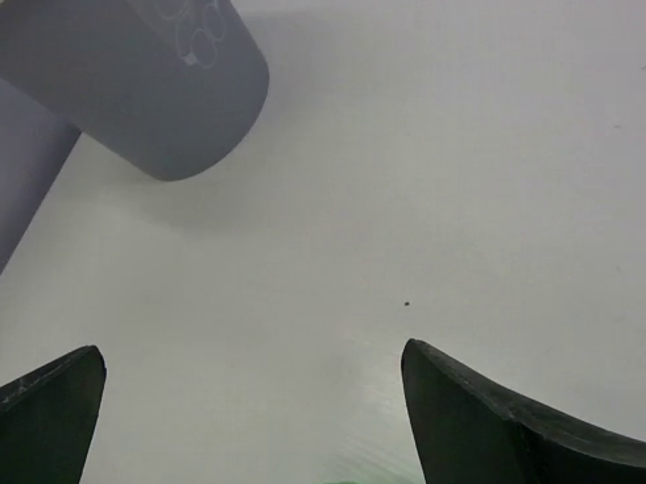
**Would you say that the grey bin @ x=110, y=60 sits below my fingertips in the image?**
No.

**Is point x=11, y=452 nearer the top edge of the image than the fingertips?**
No.

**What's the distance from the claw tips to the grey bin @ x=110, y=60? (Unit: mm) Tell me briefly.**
Something like 361 millimeters.

